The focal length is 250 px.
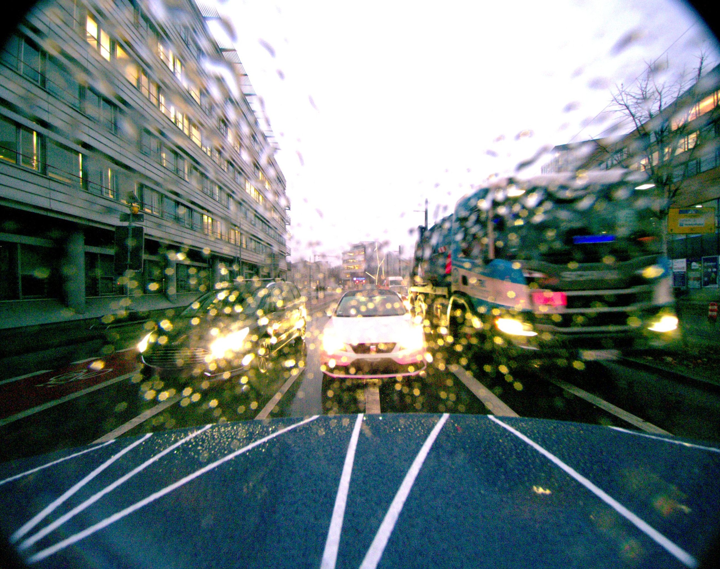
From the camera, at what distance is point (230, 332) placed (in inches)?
166

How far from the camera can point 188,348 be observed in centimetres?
369

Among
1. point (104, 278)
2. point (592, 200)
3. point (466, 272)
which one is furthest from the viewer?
point (104, 278)

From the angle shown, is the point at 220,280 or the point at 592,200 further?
the point at 220,280

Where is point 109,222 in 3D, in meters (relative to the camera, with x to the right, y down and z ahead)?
(-11.87, -3.06, 11.89)

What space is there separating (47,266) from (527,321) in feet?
56.9

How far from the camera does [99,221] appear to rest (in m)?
11.5

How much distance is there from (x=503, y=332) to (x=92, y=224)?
16.3m

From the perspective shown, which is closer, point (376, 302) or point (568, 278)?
point (568, 278)

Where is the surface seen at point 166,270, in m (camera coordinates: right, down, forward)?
(-12.91, -1.10, 16.74)

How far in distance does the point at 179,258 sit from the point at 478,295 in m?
21.5

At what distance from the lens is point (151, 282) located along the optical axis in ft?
53.9

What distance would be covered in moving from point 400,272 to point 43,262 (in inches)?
1898

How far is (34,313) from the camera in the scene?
968 cm

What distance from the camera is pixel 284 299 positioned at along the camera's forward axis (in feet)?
20.9

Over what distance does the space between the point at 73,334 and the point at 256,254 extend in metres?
23.0

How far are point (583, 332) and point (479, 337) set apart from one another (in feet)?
4.26

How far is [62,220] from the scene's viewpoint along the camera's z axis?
10.0 m

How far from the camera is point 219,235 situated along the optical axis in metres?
25.9

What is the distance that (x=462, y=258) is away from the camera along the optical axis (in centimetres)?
395

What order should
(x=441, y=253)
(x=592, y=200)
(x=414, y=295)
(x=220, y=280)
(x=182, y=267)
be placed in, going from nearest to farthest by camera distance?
(x=592, y=200) < (x=441, y=253) < (x=414, y=295) < (x=182, y=267) < (x=220, y=280)

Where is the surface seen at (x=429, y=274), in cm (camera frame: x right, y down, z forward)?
(222, -41, 829)
